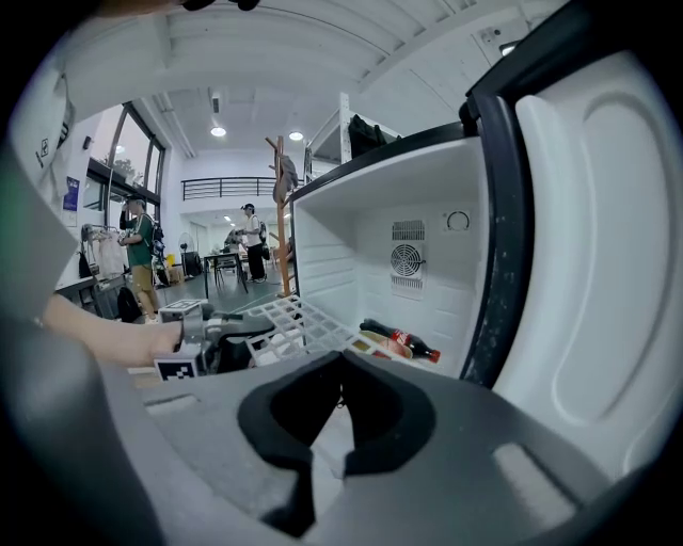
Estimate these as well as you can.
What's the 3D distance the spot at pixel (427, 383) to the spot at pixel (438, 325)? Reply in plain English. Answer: About 36.3 cm.
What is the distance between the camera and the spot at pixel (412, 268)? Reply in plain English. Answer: Approximately 37.9 cm.
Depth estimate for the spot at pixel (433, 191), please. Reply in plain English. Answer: I'd estimate 24.9 cm.
